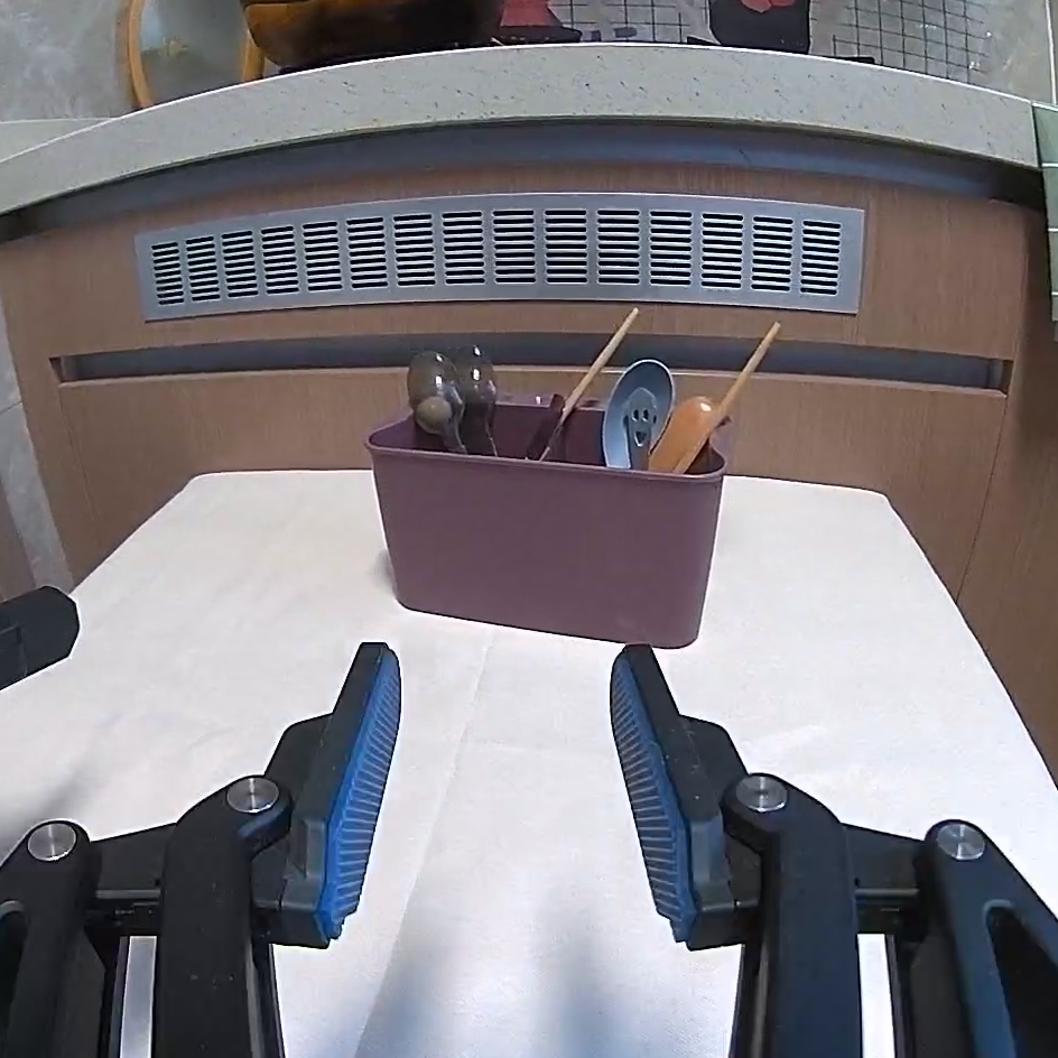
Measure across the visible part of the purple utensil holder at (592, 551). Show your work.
Physical span: about 17.8 cm
Edge pixels: (376, 488), (714, 540)
Span in pixels = sqrt((714 - 376)^2 + (540 - 488)^2) = 342 px
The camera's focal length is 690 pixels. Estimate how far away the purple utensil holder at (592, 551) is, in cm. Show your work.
Depth = focal length * physical span / span in pixels = 690 * 17.8 / 342 = 35.9 cm
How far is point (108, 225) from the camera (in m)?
0.516
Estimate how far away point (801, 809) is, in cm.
7.0
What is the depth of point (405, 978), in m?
0.195
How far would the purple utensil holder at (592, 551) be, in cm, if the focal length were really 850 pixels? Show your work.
Depth = focal length * physical span / span in pixels = 850 * 17.8 / 342 = 44.2 cm
